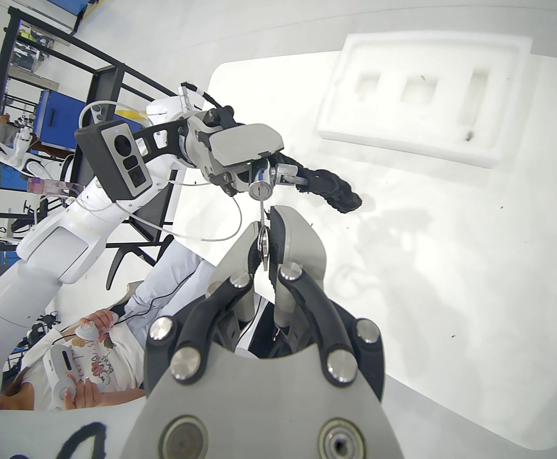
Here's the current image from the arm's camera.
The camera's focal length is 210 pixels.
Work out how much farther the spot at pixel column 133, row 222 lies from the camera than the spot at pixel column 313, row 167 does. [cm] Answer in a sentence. That's about 79.9 centimetres.
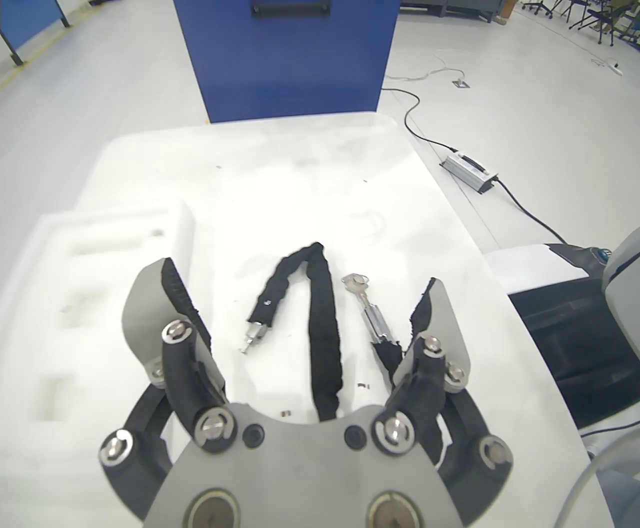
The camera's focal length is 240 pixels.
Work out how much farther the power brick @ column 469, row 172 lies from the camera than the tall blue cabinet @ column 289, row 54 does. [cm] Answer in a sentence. That's about 79.8 centimetres.
